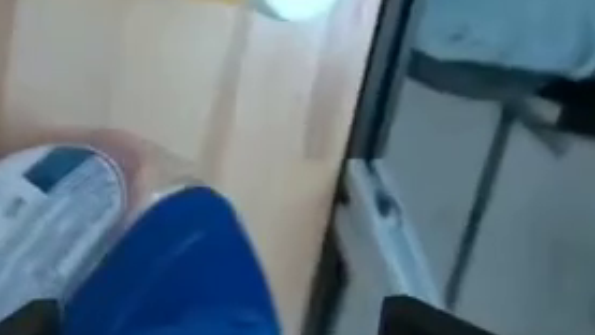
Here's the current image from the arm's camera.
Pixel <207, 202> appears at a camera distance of 13.3cm.
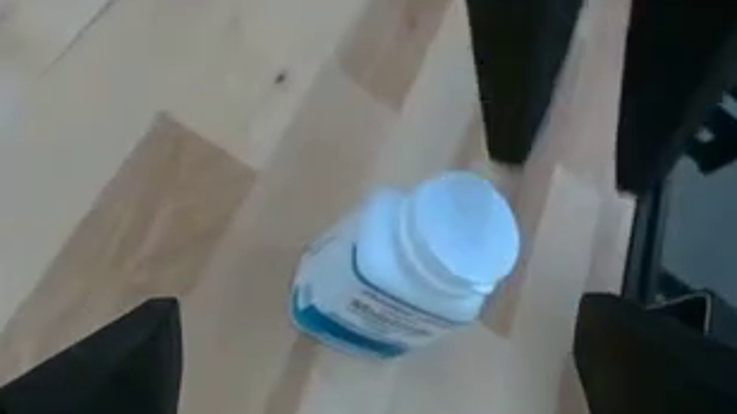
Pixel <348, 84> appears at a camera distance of 36.1cm.
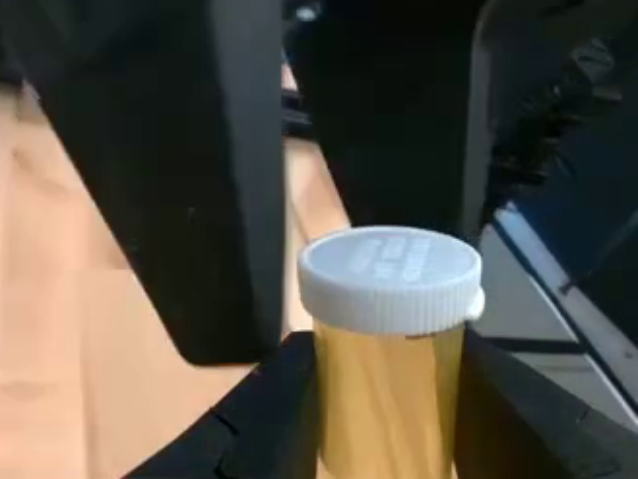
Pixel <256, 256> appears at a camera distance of 7.0cm.
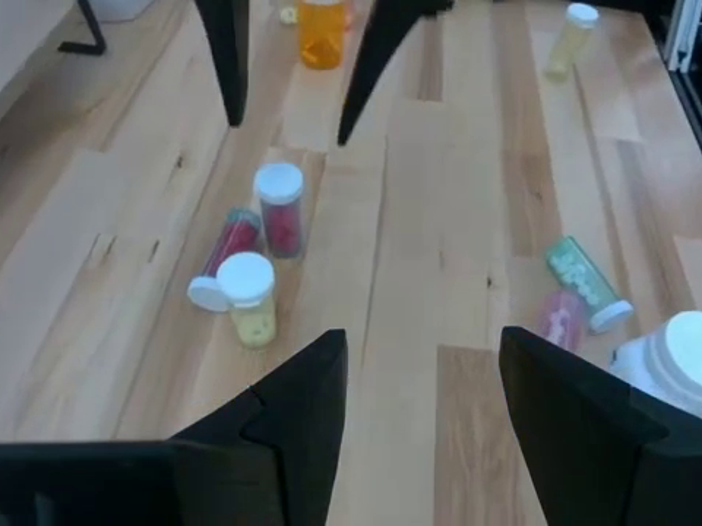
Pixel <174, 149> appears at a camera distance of 35.4cm.
